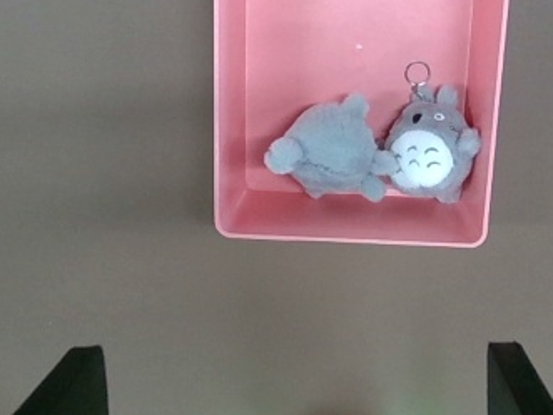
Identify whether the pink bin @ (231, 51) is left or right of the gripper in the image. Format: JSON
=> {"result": "left"}
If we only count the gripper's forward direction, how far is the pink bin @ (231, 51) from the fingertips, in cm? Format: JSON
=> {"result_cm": 43.3}
